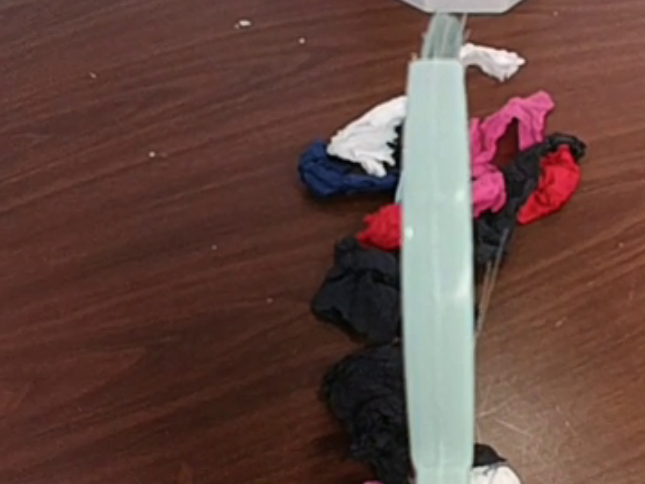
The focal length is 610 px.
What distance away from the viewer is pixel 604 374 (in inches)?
11.50

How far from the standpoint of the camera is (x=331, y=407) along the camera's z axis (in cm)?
29.2

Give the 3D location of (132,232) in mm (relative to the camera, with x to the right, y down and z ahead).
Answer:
(-118, -6, 367)

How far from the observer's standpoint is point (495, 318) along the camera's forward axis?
31.6 centimetres

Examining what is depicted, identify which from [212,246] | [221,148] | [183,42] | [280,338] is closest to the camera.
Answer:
[280,338]

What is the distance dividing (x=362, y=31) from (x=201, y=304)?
0.246 metres

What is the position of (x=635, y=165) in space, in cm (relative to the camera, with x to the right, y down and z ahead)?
(20.6, -5.1, 36.4)

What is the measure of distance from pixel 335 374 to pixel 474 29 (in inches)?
11.66

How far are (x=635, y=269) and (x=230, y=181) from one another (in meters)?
0.253

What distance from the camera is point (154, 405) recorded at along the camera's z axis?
0.307m

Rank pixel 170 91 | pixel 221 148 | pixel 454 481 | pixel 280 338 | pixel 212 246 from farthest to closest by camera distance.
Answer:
pixel 170 91 → pixel 221 148 → pixel 212 246 → pixel 280 338 → pixel 454 481

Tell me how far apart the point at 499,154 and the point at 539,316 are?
0.115m

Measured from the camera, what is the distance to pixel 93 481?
0.944 feet

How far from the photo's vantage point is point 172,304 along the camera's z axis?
33.8cm

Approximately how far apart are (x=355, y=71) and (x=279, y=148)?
8.8 cm

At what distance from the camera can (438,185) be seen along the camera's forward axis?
88mm

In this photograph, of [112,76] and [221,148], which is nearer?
[221,148]

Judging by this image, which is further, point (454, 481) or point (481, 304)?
point (481, 304)

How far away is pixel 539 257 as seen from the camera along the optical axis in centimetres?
33.4

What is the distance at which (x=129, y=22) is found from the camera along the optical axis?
0.483 metres

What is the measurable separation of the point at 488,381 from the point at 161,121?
0.910ft

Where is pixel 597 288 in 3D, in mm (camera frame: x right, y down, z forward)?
(155, 27, 320)

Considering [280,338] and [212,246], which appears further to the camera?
[212,246]
